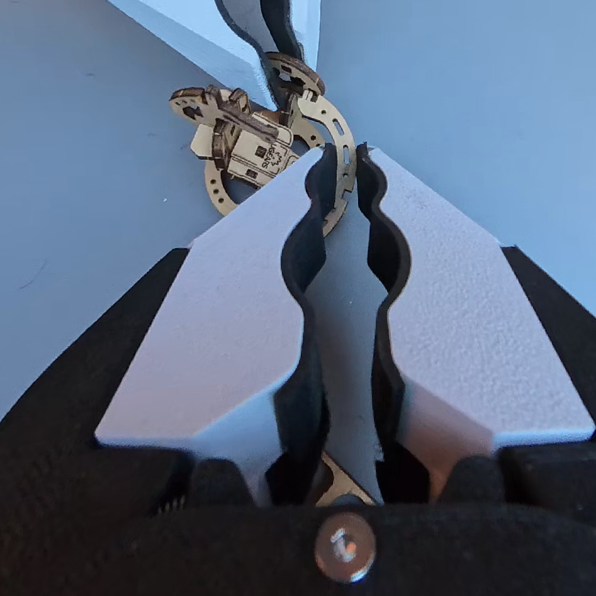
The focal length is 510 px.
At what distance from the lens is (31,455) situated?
7.1 cm

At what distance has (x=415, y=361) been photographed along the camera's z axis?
7.6 centimetres

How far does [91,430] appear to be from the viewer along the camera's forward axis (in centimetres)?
7.3

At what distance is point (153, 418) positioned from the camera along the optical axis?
74 millimetres

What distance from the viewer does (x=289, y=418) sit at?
0.077 meters

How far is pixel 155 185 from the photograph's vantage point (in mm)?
172

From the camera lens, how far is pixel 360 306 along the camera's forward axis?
16.0 cm

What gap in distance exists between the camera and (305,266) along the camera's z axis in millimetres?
105
